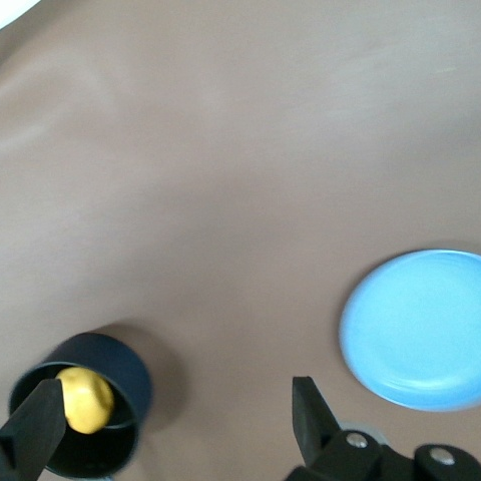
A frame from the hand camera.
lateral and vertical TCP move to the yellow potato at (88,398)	left by 5.2 inches, down by 6.9 inches
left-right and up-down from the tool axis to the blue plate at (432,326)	right by 11.2 inches, down by 2.9 inches
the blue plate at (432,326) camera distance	18.0 inches
